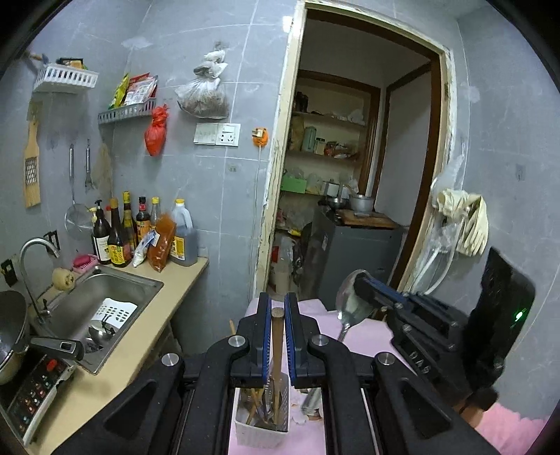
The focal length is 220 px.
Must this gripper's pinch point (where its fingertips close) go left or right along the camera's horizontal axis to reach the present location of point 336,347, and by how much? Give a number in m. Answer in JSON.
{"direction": "right", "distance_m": 0.023}

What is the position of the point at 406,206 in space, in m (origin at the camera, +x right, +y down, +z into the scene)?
(0.860, -0.250, 1.229)

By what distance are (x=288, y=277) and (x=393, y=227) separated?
39.95 inches

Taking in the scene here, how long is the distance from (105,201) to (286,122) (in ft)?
2.556

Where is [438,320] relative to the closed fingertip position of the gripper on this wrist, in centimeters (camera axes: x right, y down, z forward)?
(15.1, 3.6, 1.9)

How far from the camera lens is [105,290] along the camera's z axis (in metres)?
0.640

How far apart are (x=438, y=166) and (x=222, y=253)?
3.354 ft

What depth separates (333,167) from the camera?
197.0 cm

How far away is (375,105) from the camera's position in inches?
61.40

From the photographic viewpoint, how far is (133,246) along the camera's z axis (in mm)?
749

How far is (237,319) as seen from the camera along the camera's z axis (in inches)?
39.68

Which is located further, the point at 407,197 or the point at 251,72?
the point at 407,197

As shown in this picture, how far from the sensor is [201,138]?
2.264 feet

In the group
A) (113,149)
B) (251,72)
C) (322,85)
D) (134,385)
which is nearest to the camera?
(134,385)

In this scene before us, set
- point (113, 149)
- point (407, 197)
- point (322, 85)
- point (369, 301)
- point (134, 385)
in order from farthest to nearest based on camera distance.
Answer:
point (322, 85)
point (407, 197)
point (113, 149)
point (369, 301)
point (134, 385)

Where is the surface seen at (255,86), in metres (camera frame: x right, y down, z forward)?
(-0.077, -0.564, 0.618)

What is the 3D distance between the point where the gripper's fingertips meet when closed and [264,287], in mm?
854

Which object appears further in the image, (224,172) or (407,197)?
(407,197)

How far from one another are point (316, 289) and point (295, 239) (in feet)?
2.180

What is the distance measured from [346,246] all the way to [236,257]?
66.8cm

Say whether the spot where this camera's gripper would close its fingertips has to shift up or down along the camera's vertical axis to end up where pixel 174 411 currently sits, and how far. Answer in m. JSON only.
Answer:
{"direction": "down", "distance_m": 0.020}

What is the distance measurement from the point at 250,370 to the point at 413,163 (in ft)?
4.989

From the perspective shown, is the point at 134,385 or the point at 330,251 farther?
the point at 330,251

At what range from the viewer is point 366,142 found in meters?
1.721

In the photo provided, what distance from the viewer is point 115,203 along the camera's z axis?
620 millimetres

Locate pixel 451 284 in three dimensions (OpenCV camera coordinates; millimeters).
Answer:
(768, 174, 706)

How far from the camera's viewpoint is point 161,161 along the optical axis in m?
0.730
